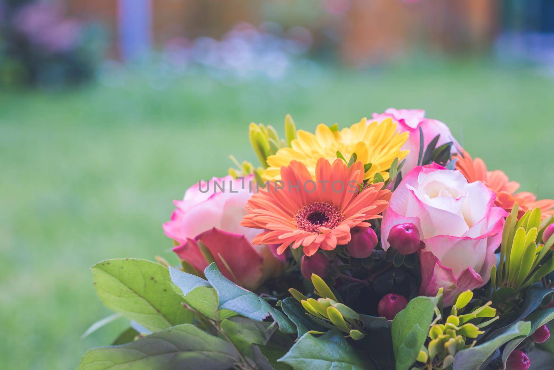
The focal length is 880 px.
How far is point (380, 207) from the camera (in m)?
0.461
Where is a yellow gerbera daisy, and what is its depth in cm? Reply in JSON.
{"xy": [345, 142], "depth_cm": 52.9}
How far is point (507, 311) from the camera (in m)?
0.487
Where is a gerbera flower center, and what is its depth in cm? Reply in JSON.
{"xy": [318, 217], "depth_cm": 48.0}
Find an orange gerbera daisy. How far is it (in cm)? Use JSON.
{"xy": [314, 206], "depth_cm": 48.5}
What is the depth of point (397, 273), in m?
0.474
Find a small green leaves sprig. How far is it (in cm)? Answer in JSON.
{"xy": [329, 310], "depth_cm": 44.2}
